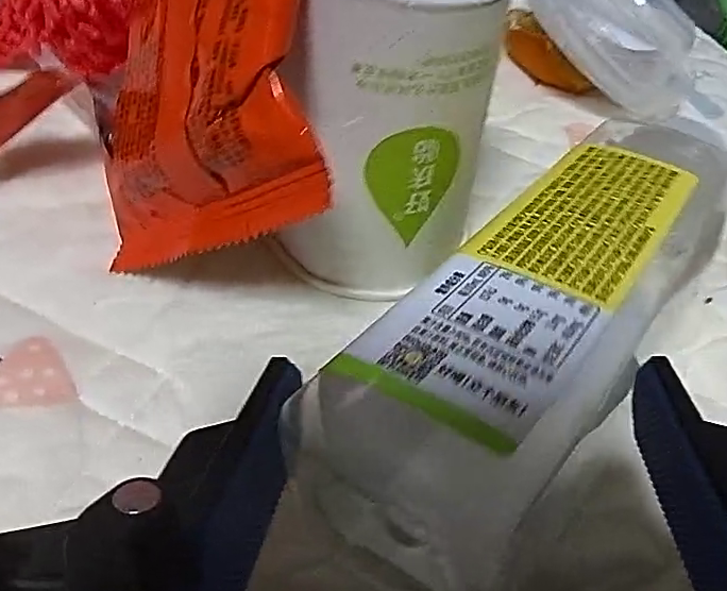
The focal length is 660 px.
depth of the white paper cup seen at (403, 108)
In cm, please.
Its depth is about 13.9 cm.
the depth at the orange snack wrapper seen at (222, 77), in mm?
The orange snack wrapper seen at (222, 77) sits about 121 mm away.
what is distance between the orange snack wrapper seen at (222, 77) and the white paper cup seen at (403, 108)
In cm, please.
roughly 4.1 cm
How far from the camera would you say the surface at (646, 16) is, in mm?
The depth is 237 mm.
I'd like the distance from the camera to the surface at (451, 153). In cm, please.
Depth: 15.2 cm.
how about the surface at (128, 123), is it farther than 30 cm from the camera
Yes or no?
No
